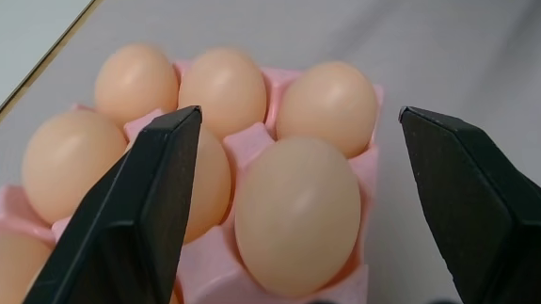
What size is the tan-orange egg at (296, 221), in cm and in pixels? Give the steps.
Actual span ≈ 4.5 cm
Opposite edges: (293, 297), (301, 138)
Span in pixels = sqrt((301 - 293)^2 + (297 - 138)^2) = 159 px
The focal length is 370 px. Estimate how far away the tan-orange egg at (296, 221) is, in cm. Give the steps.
Depth = focal length * actual span / span in pixels = 370 * 4.5 / 159 = 10.5 cm
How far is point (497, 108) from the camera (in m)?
0.164
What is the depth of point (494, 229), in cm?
6.5
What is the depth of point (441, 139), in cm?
8.3
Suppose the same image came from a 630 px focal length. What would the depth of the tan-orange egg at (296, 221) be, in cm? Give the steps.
Depth = focal length * actual span / span in pixels = 630 * 4.5 / 159 = 17.8 cm
